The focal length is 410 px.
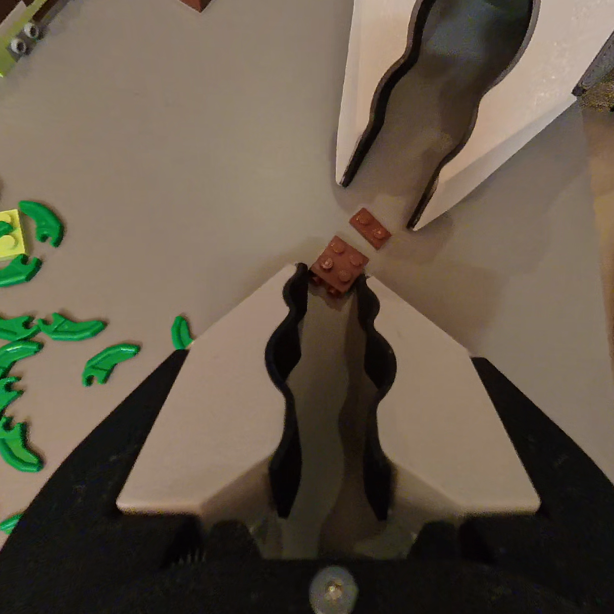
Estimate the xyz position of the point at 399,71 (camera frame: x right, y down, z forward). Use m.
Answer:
(0.031, -0.076, 0.131)

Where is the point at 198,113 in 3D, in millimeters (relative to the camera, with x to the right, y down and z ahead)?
(-41, -76, 166)

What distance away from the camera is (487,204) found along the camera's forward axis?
169 millimetres

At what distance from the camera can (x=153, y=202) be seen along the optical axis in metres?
0.155

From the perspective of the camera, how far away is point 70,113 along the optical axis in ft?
0.527

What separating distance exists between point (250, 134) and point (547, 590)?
0.166 meters

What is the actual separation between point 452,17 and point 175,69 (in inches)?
5.14

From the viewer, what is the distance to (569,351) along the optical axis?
157 millimetres

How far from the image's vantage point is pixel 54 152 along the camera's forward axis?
0.513 ft

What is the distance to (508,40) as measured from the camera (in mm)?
191

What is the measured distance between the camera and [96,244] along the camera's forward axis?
15.0 cm

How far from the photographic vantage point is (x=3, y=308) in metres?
0.142

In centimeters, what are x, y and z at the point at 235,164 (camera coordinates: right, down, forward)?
(-2.6, -5.5, 16.2)

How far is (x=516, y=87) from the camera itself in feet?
0.386
